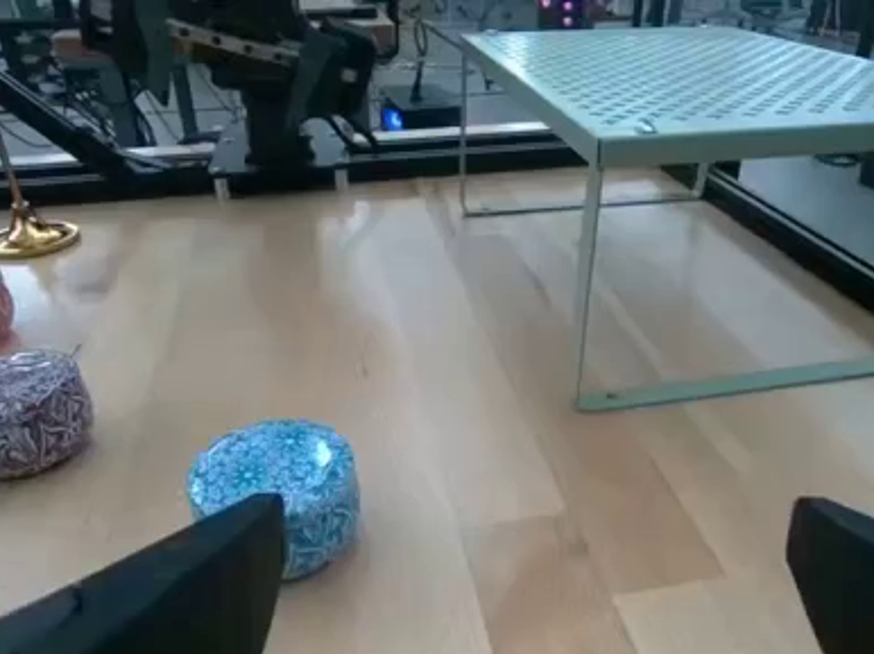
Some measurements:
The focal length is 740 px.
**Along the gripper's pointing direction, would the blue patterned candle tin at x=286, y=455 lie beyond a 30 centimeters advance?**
no

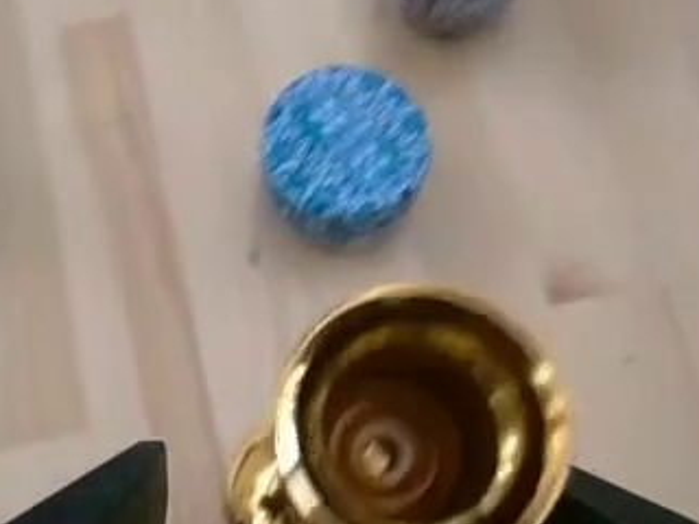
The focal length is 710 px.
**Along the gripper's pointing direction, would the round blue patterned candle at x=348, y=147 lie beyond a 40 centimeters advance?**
no

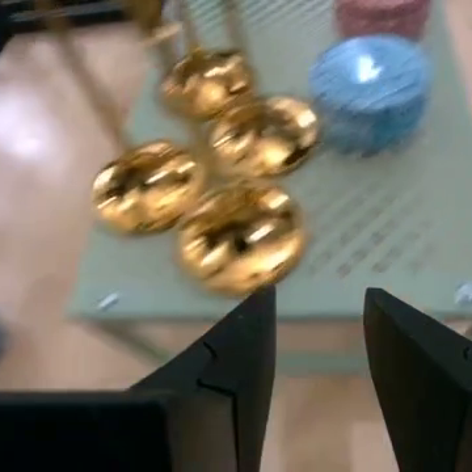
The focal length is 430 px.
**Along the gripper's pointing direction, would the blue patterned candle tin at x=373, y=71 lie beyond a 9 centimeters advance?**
yes

